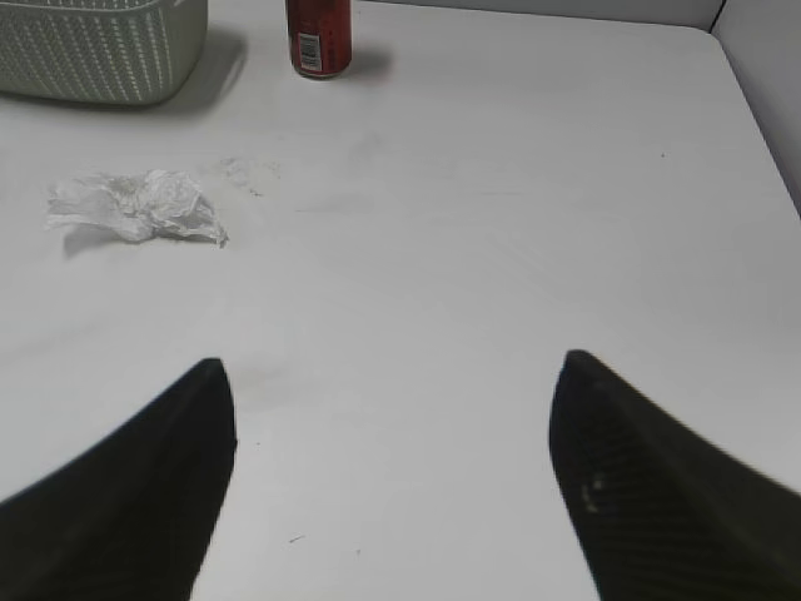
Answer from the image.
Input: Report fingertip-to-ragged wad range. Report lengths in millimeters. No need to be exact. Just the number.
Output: 359
